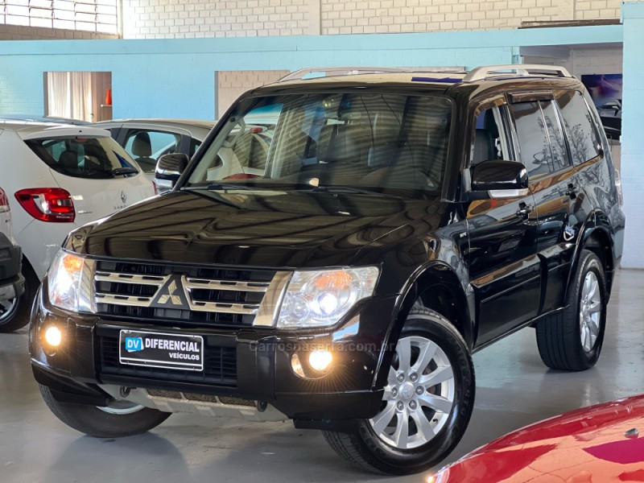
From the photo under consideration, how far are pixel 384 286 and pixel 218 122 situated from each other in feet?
5.81

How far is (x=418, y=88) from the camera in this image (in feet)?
16.2

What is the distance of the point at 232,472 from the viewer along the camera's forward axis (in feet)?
14.2

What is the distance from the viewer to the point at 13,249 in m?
6.36

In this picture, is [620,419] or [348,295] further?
[348,295]

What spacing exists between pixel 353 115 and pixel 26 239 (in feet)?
9.96

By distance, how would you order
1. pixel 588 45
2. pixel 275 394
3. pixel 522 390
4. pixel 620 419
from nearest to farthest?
pixel 620 419 < pixel 275 394 < pixel 522 390 < pixel 588 45

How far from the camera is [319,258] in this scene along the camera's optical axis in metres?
3.88

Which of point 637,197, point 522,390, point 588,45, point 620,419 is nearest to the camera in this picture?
point 620,419

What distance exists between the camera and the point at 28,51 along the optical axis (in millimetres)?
17938

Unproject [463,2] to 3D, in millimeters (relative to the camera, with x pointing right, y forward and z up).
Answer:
(2575, 18750, 4364)

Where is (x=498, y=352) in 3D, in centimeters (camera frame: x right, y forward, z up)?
(116, 678, -73)

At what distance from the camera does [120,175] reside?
7.67 metres

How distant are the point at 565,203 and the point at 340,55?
10529mm

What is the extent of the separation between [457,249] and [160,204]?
136 cm

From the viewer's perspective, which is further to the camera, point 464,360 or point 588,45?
point 588,45

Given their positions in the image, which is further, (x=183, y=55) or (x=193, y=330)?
(x=183, y=55)

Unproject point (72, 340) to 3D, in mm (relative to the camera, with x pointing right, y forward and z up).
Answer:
(-991, 4094, -396)

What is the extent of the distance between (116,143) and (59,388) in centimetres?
393

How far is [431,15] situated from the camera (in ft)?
62.5

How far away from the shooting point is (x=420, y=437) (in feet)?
13.9

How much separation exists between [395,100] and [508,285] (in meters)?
1.03

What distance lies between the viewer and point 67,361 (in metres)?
4.11
